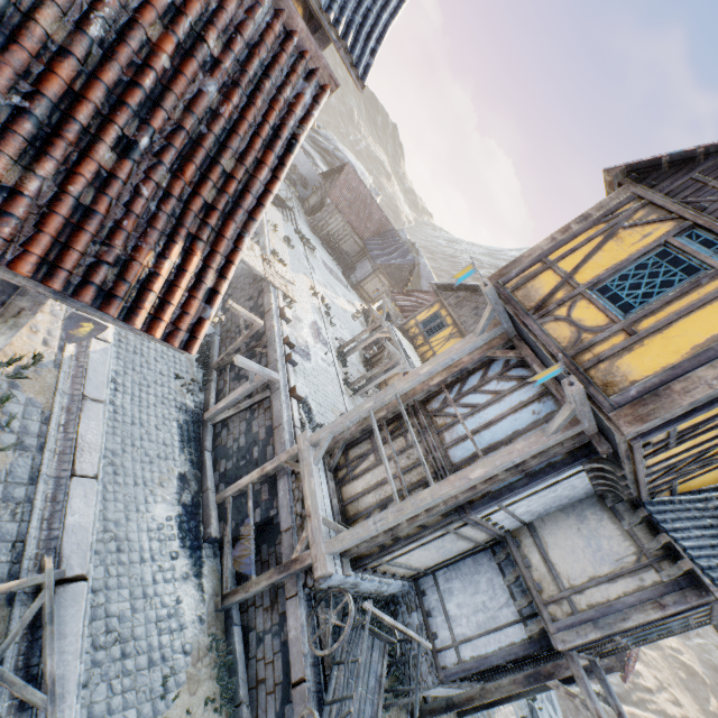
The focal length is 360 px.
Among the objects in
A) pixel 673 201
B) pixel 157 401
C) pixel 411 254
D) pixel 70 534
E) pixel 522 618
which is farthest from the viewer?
pixel 411 254

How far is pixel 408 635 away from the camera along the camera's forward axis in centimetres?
718

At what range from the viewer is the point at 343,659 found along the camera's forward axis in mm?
6629

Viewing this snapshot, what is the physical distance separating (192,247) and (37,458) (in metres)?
4.18

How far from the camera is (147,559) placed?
8227mm

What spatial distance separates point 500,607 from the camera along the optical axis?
8.66 meters

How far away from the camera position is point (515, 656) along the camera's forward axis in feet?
26.2

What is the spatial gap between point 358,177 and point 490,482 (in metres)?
32.4

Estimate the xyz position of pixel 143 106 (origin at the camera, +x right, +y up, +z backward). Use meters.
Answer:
(-1.95, 2.28, -3.24)

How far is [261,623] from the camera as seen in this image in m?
8.23

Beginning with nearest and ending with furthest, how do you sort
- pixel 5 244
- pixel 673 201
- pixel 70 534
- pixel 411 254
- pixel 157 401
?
1. pixel 5 244
2. pixel 70 534
3. pixel 673 201
4. pixel 157 401
5. pixel 411 254

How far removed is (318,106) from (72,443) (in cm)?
616

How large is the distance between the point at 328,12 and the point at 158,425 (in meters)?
11.1

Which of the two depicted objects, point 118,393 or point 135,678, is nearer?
point 135,678

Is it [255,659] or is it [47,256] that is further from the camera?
[255,659]

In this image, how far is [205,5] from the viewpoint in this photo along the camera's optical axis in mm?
3377

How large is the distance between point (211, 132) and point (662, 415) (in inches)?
253

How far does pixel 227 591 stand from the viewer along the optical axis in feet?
28.6

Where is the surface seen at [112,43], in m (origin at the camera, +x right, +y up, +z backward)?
(-2.04, 2.62, -2.97)

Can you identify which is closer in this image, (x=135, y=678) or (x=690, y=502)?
(x=135, y=678)

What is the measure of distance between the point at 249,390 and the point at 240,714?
7891 millimetres

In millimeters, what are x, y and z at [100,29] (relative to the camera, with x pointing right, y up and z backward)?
(-2069, 2635, -2873)

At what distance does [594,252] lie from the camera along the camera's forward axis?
257 inches
